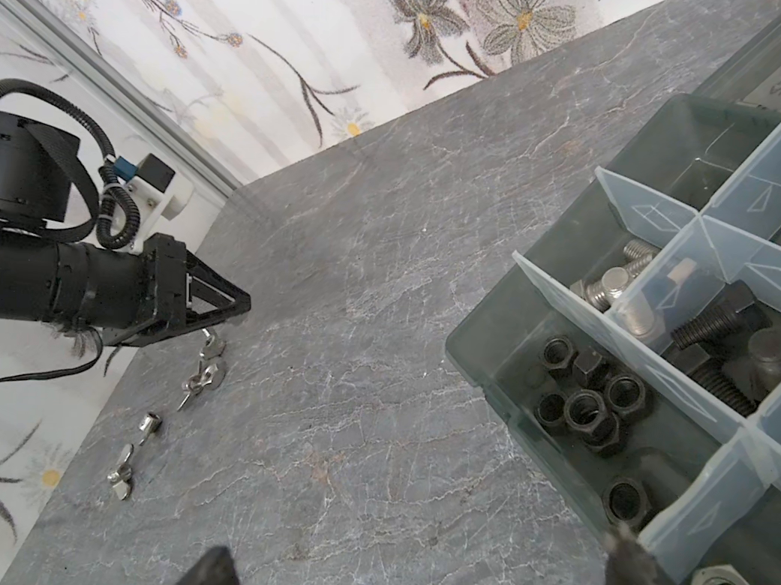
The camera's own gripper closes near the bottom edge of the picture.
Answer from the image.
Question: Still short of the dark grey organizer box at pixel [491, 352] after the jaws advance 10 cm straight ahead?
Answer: Yep.

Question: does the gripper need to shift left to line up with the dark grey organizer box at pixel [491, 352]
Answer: Nope.

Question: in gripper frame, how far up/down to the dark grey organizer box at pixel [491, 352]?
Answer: 8.9 cm down.

